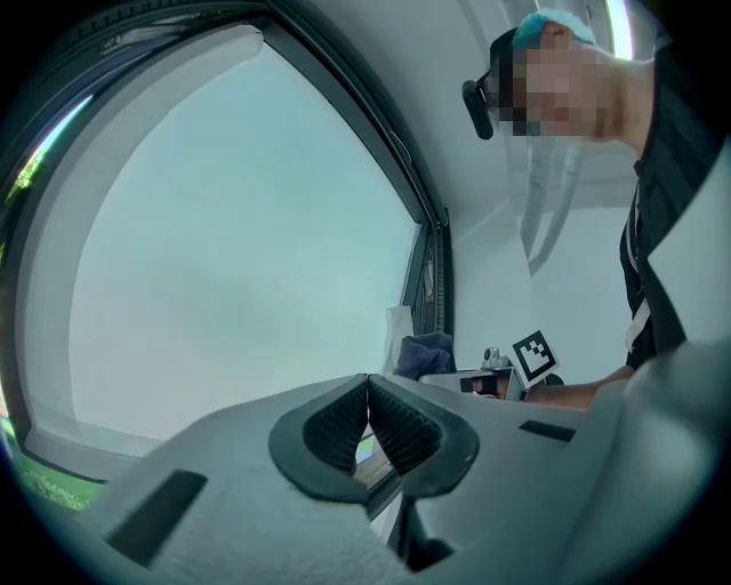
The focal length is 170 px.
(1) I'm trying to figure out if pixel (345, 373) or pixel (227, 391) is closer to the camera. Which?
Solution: Pixel (227, 391) is closer.
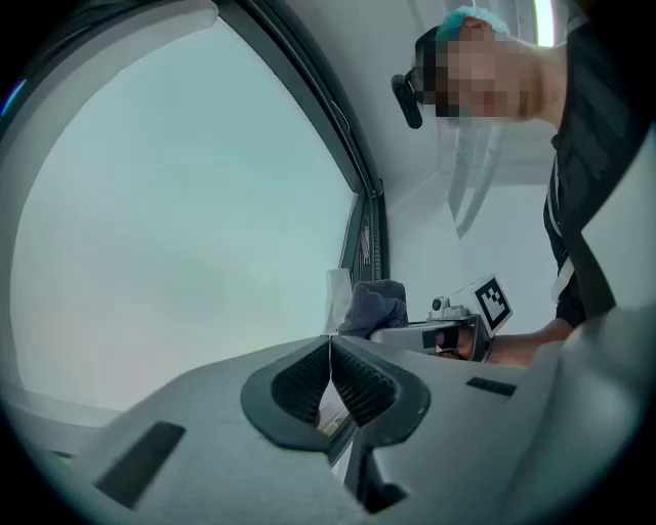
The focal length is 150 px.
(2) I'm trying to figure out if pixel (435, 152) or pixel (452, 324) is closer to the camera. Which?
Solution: Pixel (452, 324) is closer.
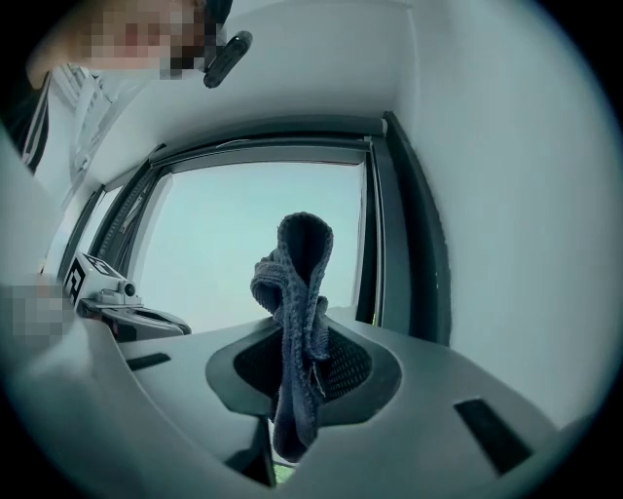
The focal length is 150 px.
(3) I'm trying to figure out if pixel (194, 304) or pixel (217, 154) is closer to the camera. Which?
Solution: Pixel (194, 304) is closer.
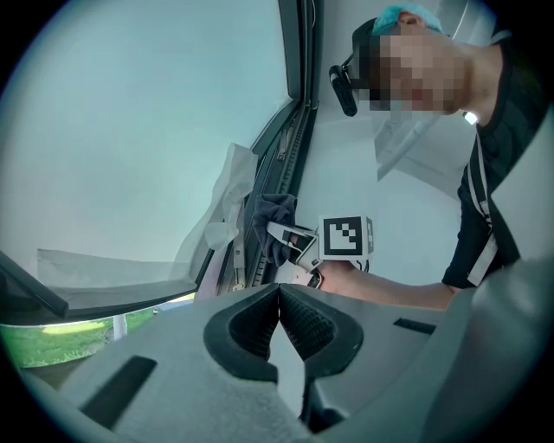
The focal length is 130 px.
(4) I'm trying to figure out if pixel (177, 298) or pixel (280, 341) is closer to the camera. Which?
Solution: Pixel (177, 298) is closer.
